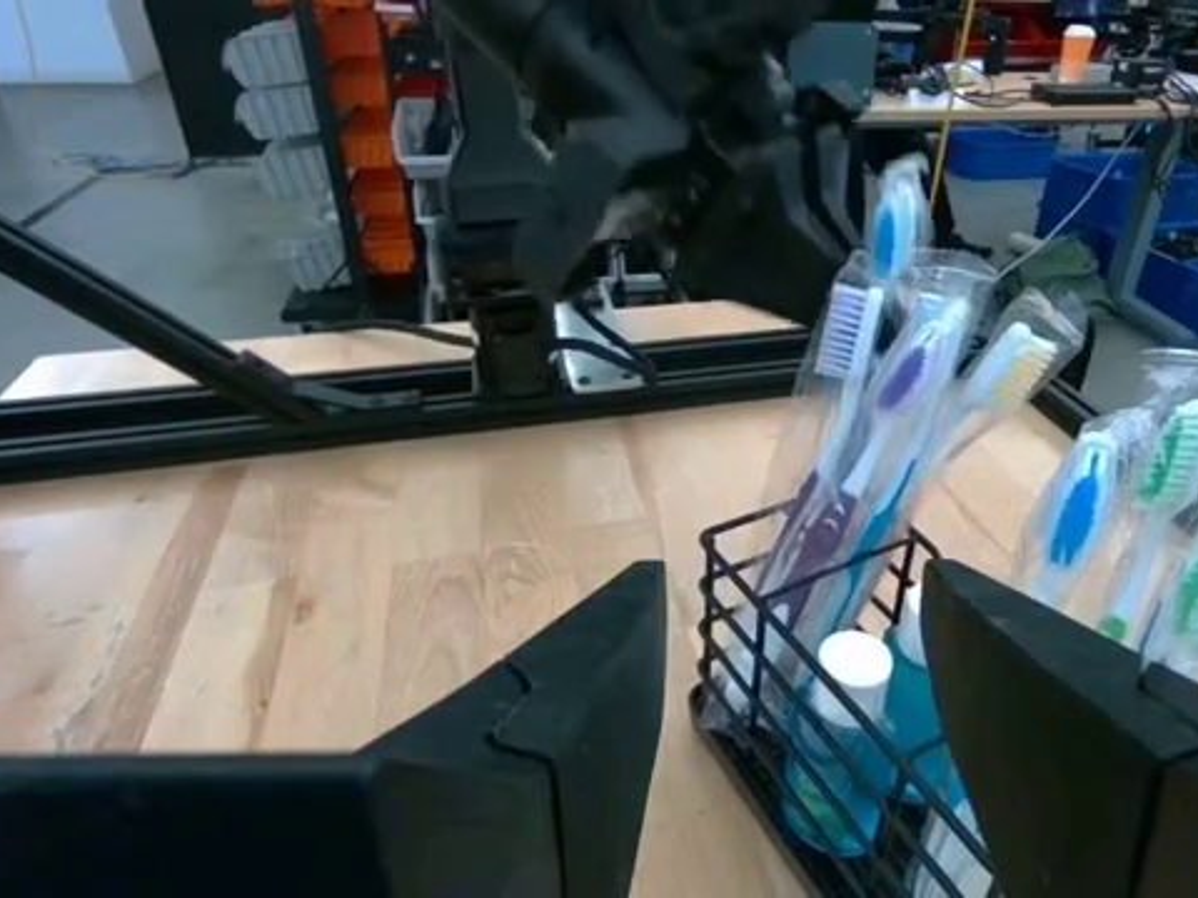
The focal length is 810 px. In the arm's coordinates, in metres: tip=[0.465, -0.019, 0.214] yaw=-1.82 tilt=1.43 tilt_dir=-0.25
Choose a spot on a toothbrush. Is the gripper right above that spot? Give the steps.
Toothbrush: at (1074, 522)
Going straight down, the gripper lands: below the image
Offset right in the image: about 0.067 m
Offset up in the image: about 0.057 m
Image right, in the arm's axes = (cos(yaw), sin(yaw)) = (cos(-1.82), sin(-1.82)) = (-0.247, -0.969)
Image up, in the arm's axes = (-sin(yaw), cos(yaw)) = (0.969, -0.247)
Move = offset right * image right + offset up * image up = 0.067 * (-0.247, -0.969) + 0.057 * (0.969, -0.247) = (0.039, -0.079) m
New position = tip + move = (0.465, -0.019) + (0.039, -0.079) = (0.504, -0.098) m
Length of the move = sqrt(0.039^2 + (-0.079)^2) = 0.088 m
Lined up (within 0.02 m)? 0.088 >= 0.02, so no
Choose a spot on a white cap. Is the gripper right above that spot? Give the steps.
White cap: at (852, 652)
Going straight down, the gripper lands: below the image
Offset right in the image: about 0.031 m
Offset up in the image: about 0.100 m
Image right, in the arm's axes = (cos(yaw), sin(yaw)) = (cos(-1.82), sin(-1.82)) = (-0.247, -0.969)
Image up, in the arm's axes = (-sin(yaw), cos(yaw)) = (0.969, -0.247)
Move = offset right * image right + offset up * image up = 0.031 * (-0.247, -0.969) + 0.100 * (0.969, -0.247) = (0.089, -0.055) m
New position = tip + move = (0.465, -0.019) + (0.089, -0.055) = (0.554, -0.074) m
Length of the move = sqrt(0.089^2 + (-0.055)^2) = 0.105 m
Lined up (within 0.02 m)? 0.105 >= 0.02, so no
